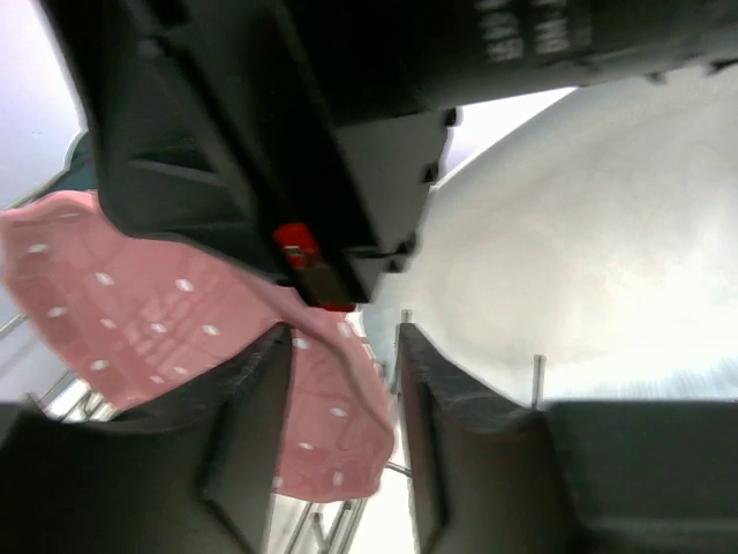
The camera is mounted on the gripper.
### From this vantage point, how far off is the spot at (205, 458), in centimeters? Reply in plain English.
Relative to the camera, the spot at (205, 458) sits at a depth of 6.7 cm.

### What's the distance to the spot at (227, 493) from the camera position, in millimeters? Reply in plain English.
The camera is separated from the spot at (227, 493) by 77 mm.

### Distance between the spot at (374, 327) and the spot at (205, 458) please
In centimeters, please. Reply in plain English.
The actual distance between the spot at (374, 327) and the spot at (205, 458) is close to 25.5 cm.

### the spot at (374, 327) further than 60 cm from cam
No

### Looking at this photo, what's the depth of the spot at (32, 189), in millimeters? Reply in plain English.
From where the picture was taken, the spot at (32, 189) is about 303 mm away.

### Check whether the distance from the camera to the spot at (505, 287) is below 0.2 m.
No

